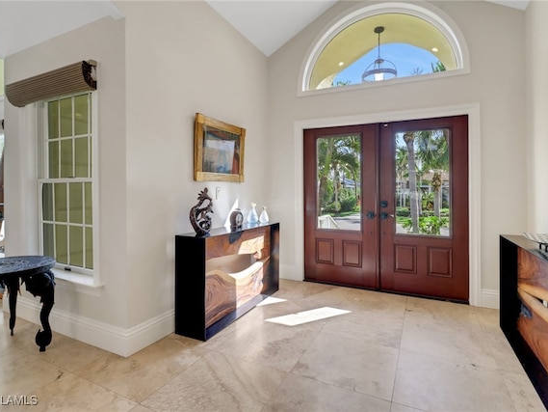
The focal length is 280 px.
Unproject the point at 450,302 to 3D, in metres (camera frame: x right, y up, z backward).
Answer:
(2.09, -1.14, -3.30)

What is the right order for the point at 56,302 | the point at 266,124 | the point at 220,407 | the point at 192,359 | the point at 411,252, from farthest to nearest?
the point at 266,124
the point at 411,252
the point at 56,302
the point at 192,359
the point at 220,407

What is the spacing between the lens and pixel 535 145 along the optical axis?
109 inches

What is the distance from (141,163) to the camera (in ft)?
7.81

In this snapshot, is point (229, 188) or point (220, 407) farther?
point (229, 188)

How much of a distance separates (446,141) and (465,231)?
1.09 meters

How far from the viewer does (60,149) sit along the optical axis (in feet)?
9.23

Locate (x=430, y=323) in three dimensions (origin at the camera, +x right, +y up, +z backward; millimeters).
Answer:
(1551, -1166, -2765)

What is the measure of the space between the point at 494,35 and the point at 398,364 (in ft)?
11.8

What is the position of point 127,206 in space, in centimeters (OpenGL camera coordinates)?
(-117, 0, -228)

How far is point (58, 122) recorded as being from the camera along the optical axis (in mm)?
2804

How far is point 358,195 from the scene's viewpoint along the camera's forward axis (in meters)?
3.82

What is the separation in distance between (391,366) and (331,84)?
11.4 ft

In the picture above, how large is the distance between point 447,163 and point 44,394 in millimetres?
4227

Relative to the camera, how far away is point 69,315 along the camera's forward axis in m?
2.61

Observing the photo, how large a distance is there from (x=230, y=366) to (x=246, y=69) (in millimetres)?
3508

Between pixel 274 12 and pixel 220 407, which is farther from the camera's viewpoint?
pixel 274 12

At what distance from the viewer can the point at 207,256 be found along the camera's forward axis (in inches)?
99.3

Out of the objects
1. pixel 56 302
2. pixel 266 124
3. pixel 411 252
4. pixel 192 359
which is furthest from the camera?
pixel 266 124

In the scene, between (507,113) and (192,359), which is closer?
(192,359)

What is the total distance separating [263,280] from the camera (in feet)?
11.4

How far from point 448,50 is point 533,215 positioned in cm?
214

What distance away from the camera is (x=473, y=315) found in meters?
2.93
